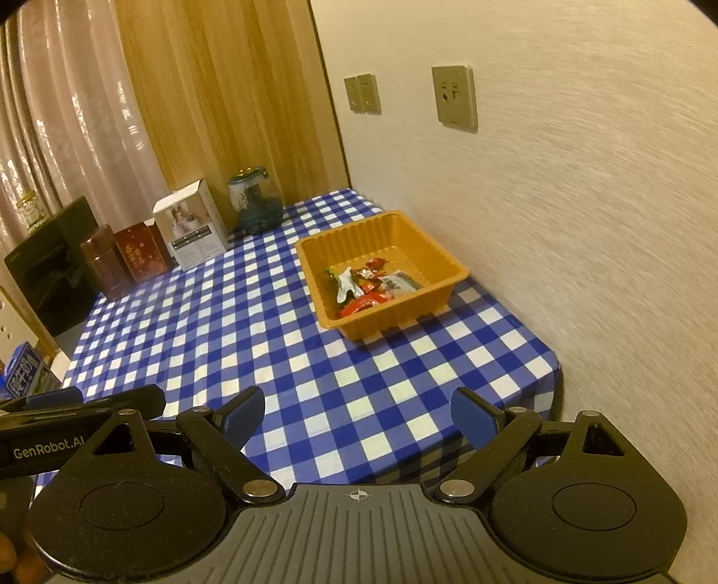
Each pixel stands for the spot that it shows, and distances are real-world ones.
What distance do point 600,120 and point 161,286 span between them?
0.909 metres

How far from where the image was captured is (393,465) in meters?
0.325

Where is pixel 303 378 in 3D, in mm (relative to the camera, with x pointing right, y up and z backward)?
(-73, -90, -443)

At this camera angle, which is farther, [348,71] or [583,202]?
[348,71]

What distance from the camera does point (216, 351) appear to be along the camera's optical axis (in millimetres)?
522

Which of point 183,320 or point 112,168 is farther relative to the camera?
point 112,168

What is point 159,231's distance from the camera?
0.769 meters

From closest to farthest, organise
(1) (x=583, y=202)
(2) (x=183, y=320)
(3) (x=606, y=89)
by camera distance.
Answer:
(3) (x=606, y=89)
(1) (x=583, y=202)
(2) (x=183, y=320)

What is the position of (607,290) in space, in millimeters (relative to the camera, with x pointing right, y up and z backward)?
(250, 20, -268)

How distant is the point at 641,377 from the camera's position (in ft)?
0.805

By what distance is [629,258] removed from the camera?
0.750 ft

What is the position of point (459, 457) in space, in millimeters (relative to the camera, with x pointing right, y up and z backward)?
(125, -179, -369)

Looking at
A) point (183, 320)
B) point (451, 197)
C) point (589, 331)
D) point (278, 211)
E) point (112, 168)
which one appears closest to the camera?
point (589, 331)

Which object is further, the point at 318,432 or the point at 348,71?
the point at 348,71

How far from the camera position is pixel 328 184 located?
94.5 cm

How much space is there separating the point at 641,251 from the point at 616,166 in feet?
0.250

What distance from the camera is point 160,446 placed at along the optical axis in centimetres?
7.9

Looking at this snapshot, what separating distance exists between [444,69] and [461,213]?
0.728 feet

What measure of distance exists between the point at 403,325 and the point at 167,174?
2.447 feet

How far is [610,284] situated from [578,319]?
7.2 centimetres

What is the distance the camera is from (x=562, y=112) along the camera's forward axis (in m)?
0.232

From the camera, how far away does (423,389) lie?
0.389 metres

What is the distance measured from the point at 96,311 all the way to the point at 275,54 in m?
0.851
